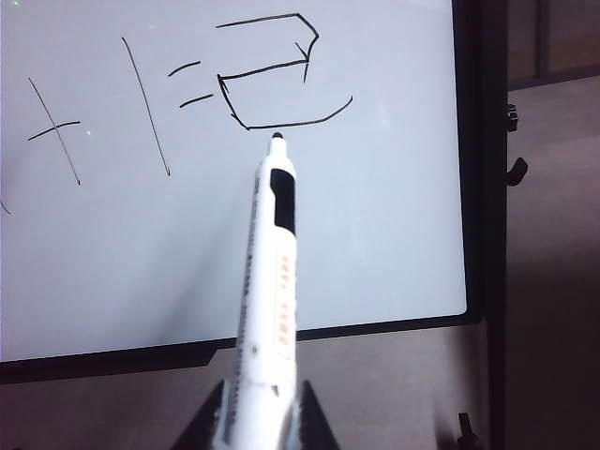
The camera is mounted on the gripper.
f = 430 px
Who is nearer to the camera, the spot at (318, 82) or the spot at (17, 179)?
the spot at (318, 82)

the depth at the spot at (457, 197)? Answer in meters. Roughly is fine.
0.42 metres

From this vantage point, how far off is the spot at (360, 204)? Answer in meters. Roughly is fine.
0.43 metres

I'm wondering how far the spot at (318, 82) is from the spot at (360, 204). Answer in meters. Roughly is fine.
0.13 metres

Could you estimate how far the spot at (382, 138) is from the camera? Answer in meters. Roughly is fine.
0.39 metres

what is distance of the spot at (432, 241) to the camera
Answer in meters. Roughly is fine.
0.45 metres

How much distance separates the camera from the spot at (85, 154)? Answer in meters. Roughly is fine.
0.42 metres

